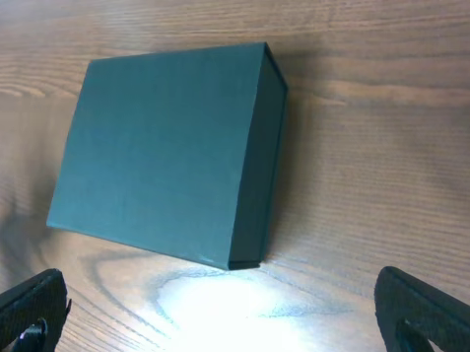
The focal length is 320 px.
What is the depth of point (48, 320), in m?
0.09
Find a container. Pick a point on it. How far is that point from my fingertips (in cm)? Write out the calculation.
Where the fingertips would meet: at (215, 293), depth: about 9.5 cm
Container: at (169, 153), depth: about 26.8 cm
Ahead = object depth - fingertip depth = 26.8 - 9.5 = 17.3 cm
Right of the fingertips: about -3.8 cm
Down from the fingertips: about -5.4 cm
Distance = sqrt(ahead^2 + right^2 + down^2) = sqrt(17.3^2 + (-3.8)^2 + (-5.4)^2) = 18.5 cm
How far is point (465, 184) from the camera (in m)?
0.24
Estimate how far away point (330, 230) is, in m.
0.28
